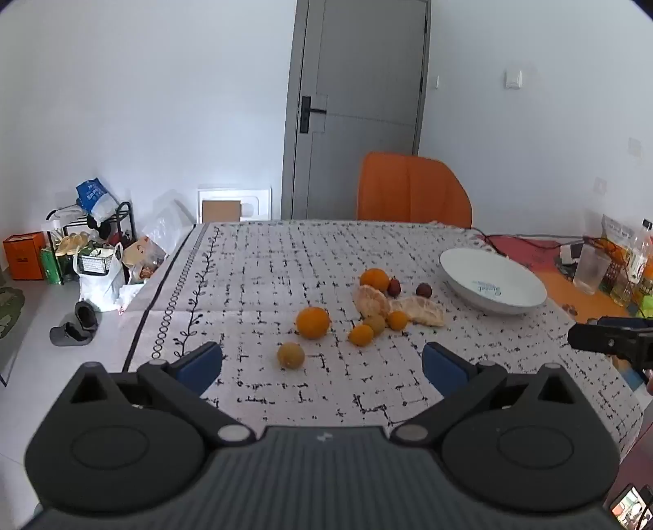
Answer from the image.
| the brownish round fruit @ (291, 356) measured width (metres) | 0.028 |
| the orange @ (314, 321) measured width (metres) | 0.039 |
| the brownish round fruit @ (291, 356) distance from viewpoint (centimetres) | 29.5 |
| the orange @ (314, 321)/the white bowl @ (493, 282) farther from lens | white bowl |
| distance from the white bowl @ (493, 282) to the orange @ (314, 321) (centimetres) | 36.6 |
